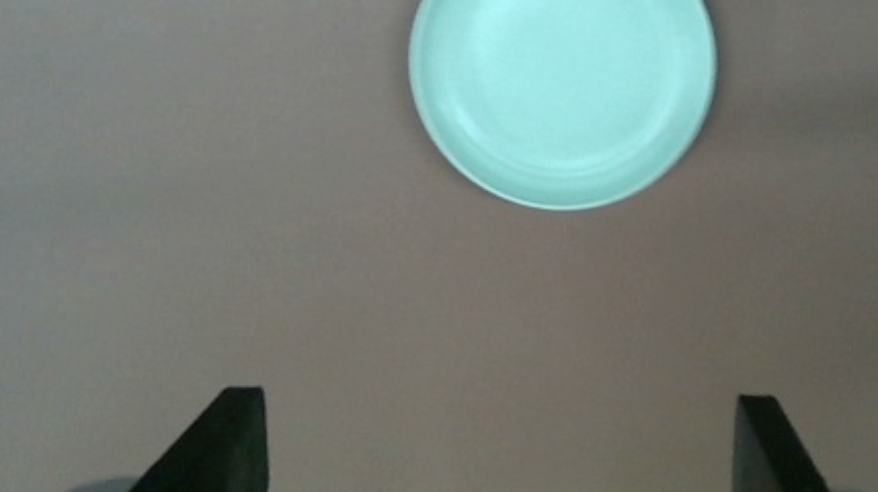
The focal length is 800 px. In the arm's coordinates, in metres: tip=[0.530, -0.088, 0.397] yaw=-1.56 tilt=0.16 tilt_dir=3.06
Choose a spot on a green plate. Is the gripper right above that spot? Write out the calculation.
Green plate: pixel (561, 44)
Going straight down, the gripper lands at: (544, 83)
Gap right in the image ≈ 0.011 m
Gap up in the image ≈ 0.027 m
Image right, in the arm's axes = (cos(yaw), sin(yaw)) = (cos(-1.56), sin(-1.56)) = (0.011, -1.000)
Image up, in the arm's axes = (-sin(yaw), cos(yaw)) = (1.000, 0.011)
Move = gap right × image right + gap up × image up = 0.011 × (0.011, -1.000) + 0.027 × (1.000, 0.011) = (0.027, -0.011) m
Goal = tip + move = (0.530, -0.088) + (0.027, -0.011) = (0.557, -0.099) m
Length of the move = √(0.027² + (-0.011)²) = 0.029 m
Lined up (within 0.02 m)? 0.029 ≥ 0.02, so no
